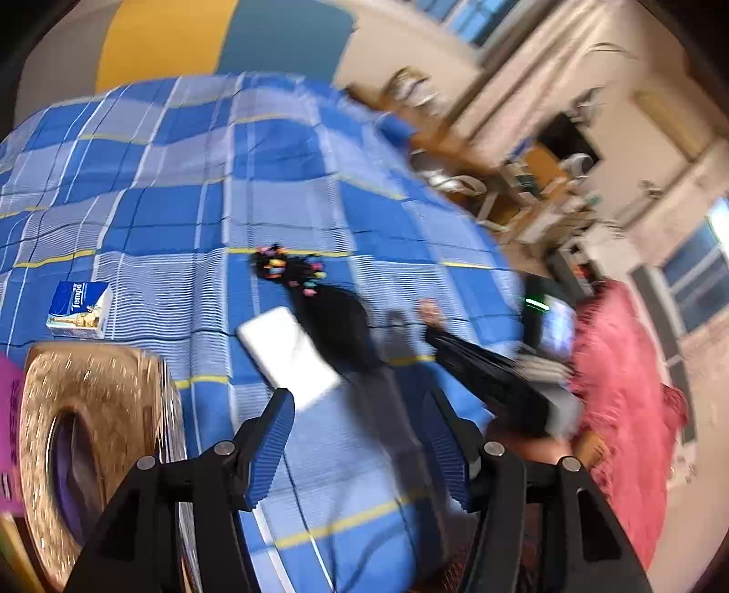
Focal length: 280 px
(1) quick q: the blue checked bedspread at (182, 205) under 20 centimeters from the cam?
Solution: No.
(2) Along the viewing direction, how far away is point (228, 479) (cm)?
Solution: 6.4 centimeters.
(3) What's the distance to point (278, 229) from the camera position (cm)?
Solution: 35.2 centimeters.
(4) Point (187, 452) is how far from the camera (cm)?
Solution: 17.8 centimeters.
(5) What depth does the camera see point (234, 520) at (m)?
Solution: 0.050 meters.
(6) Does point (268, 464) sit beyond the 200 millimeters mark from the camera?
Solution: No.
